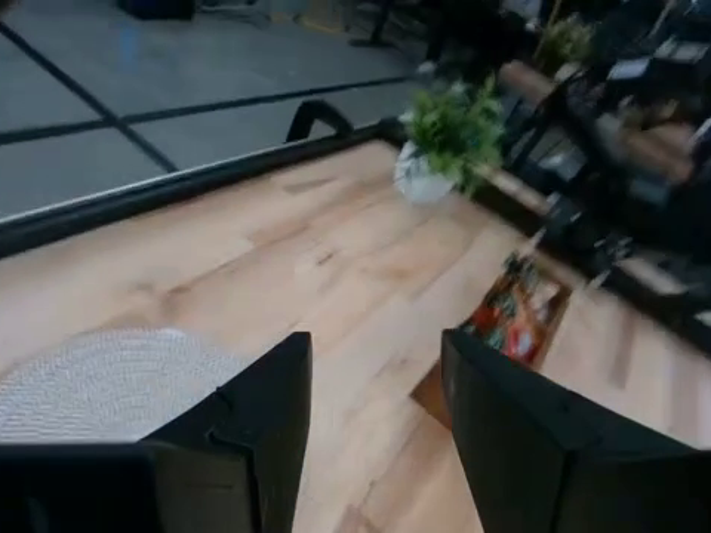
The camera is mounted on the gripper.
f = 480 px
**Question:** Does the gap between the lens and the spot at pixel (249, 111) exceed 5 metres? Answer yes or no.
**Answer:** no

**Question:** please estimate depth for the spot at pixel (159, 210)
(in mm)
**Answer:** The estimated depth of the spot at pixel (159, 210) from the camera is 474 millimetres.

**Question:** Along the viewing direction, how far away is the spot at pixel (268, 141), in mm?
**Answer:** The distance between the lens and the spot at pixel (268, 141) is 2479 millimetres.

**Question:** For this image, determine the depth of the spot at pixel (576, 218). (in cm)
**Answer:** The depth of the spot at pixel (576, 218) is 73.9 centimetres.

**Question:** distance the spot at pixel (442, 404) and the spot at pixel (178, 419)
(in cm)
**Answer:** Measured in 3D, the distance from the spot at pixel (442, 404) to the spot at pixel (178, 419) is 37.3 centimetres.

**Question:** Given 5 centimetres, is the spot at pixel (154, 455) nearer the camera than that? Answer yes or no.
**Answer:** yes

